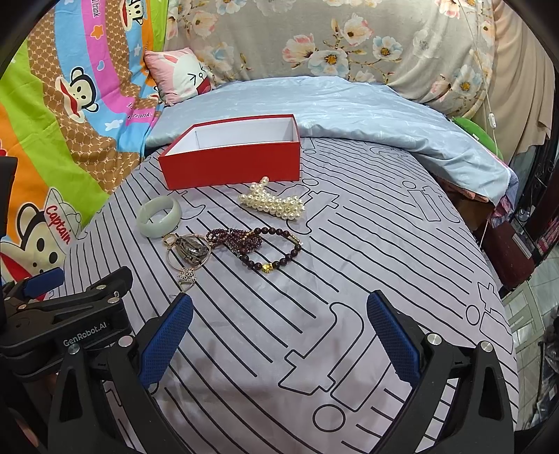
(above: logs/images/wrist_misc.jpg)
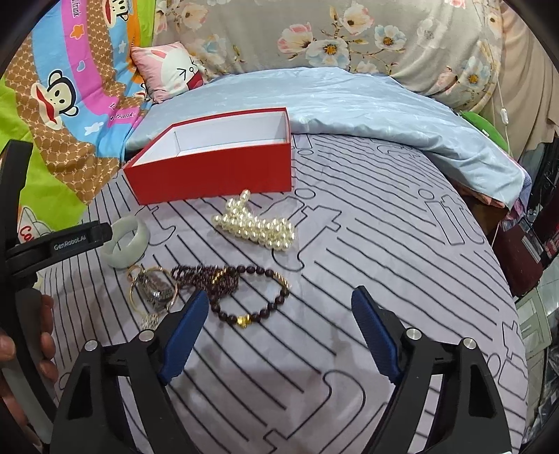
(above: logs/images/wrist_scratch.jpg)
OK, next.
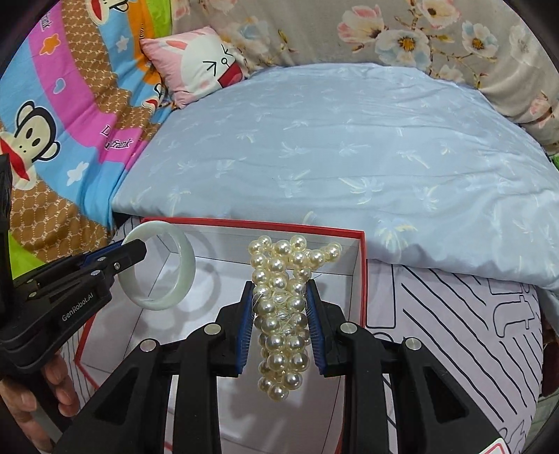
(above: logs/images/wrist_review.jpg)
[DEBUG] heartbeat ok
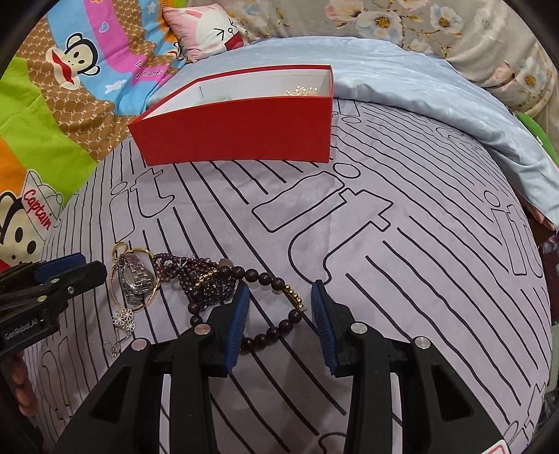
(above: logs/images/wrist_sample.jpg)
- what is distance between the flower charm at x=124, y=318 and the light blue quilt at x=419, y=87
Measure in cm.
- About 54.4 cm apart.
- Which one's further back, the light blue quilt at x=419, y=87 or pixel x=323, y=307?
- The light blue quilt at x=419, y=87 is more distant.
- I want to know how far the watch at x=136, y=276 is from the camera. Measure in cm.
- I'd say 13.3 cm.
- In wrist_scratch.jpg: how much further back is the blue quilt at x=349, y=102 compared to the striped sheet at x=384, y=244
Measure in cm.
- That's about 28.4 cm.
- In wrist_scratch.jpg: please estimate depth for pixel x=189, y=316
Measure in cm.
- I'd say 8.8 cm.
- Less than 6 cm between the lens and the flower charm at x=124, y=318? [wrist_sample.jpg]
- No.
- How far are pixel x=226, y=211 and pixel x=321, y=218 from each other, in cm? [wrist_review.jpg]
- I'd say 10.5 cm.
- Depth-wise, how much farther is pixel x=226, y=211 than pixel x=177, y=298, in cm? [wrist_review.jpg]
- The gap is 6.1 cm.
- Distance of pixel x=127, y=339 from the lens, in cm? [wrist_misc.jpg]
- Maybe 6.3 cm.
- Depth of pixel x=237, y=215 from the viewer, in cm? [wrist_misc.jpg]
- Pixel x=237, y=215 sits about 28.6 cm away.
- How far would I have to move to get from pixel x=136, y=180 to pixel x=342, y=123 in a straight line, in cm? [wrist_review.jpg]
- About 39.0 cm, straight-line.
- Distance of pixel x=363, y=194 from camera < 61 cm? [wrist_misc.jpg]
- Yes.
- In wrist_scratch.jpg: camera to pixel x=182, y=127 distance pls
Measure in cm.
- Looks like 36.2 cm.
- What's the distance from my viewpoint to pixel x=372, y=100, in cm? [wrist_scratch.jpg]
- About 53.0 cm.
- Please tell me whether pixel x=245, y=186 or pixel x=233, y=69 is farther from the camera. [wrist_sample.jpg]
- Pixel x=233, y=69 lies farther out.
